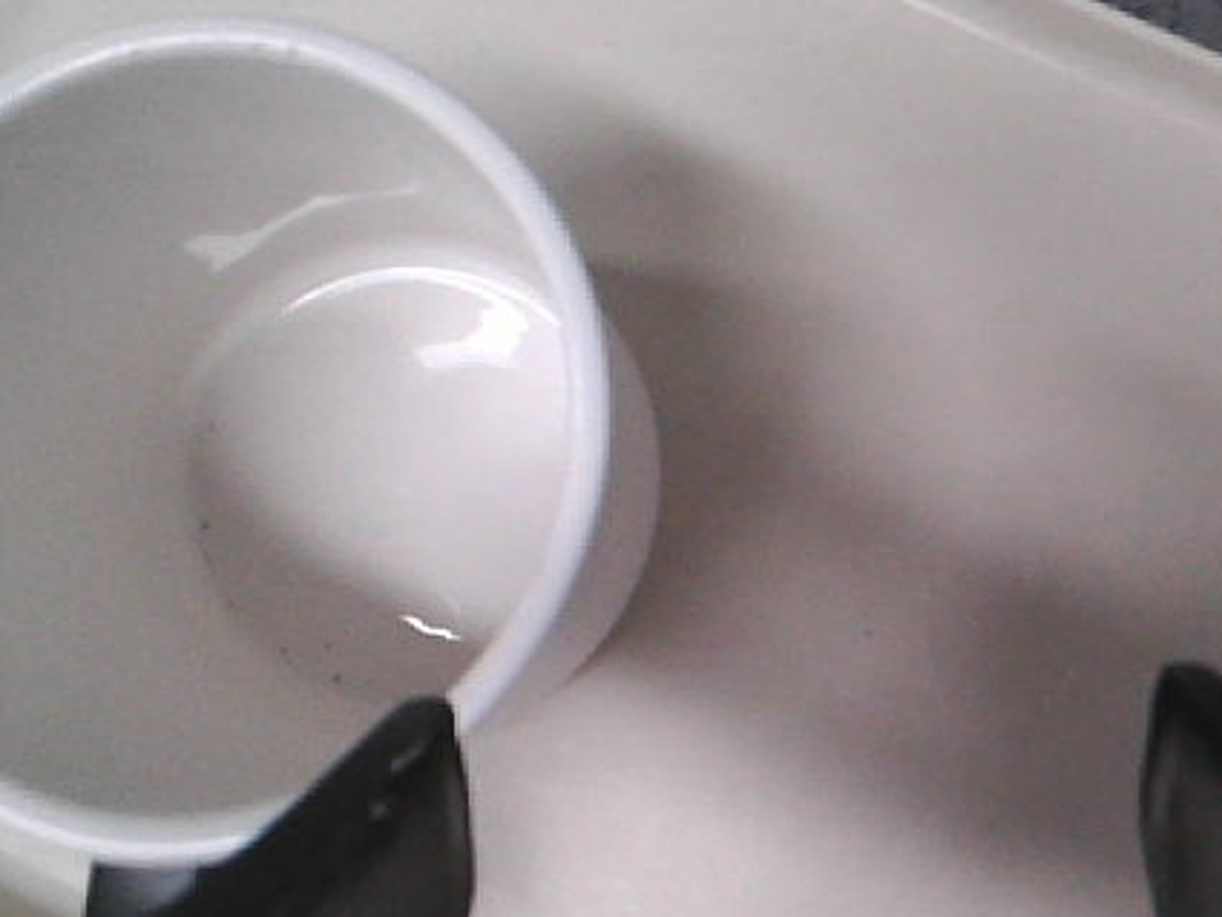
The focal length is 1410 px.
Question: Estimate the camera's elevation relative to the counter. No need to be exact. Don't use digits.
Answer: Twenty-five centimetres.

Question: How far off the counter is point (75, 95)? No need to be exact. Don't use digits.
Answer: Eight centimetres.

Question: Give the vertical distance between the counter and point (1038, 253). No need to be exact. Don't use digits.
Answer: Zero centimetres.

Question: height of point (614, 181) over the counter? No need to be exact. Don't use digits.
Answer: Zero centimetres.

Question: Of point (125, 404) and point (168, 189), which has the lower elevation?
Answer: Point (125, 404).

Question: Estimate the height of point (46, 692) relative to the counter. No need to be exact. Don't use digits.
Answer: Six centimetres.

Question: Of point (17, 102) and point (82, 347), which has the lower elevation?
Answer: Point (82, 347).

